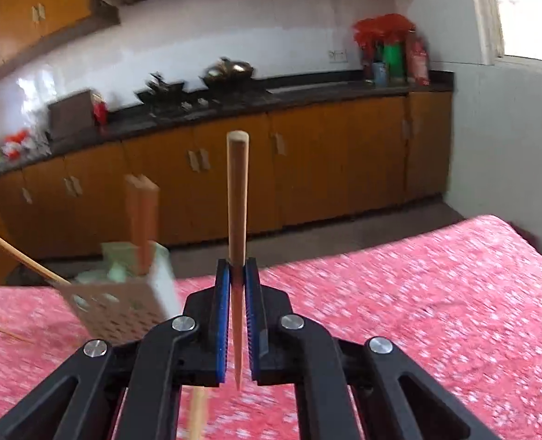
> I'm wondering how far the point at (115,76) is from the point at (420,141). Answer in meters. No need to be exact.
2.0
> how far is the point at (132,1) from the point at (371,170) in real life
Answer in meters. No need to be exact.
1.9
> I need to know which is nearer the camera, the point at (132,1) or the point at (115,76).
point at (132,1)
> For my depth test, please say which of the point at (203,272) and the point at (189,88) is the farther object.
point at (189,88)
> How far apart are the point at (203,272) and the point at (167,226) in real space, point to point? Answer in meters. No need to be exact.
0.3
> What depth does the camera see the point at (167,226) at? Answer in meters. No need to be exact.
1.5
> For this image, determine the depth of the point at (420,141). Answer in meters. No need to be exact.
1.5
